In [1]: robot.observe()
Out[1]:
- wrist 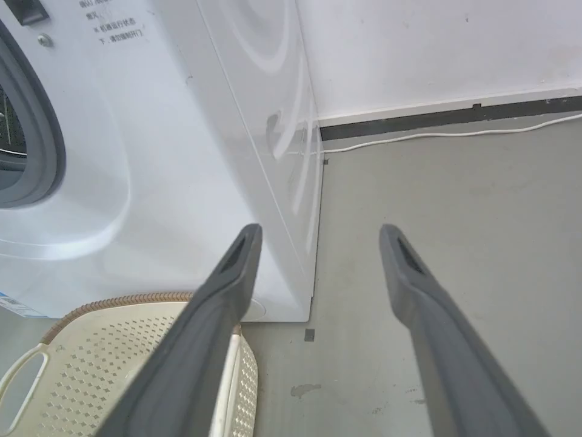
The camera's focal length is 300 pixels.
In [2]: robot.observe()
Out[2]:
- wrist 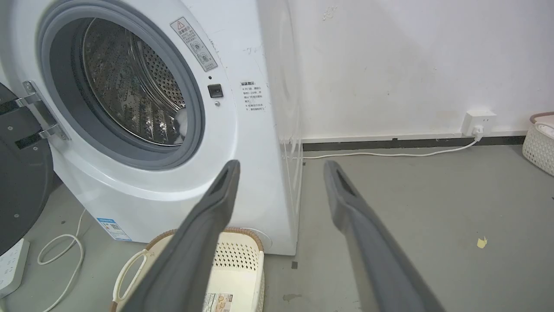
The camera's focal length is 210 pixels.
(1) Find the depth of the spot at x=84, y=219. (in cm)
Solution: 82.8
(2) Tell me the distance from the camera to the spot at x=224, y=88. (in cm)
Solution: 34.8
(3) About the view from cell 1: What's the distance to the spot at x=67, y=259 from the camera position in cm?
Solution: 40.0
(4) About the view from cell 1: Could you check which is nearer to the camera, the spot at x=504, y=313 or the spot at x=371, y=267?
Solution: spot at x=504, y=313
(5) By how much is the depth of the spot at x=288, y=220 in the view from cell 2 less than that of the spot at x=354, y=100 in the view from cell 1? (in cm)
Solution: 24.0
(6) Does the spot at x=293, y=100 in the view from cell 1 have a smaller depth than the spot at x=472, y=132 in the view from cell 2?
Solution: Yes.
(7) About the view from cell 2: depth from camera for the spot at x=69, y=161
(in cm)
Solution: 49.6
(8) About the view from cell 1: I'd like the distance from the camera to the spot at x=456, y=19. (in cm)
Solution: 56.9
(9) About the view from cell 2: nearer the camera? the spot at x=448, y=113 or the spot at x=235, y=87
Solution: spot at x=235, y=87
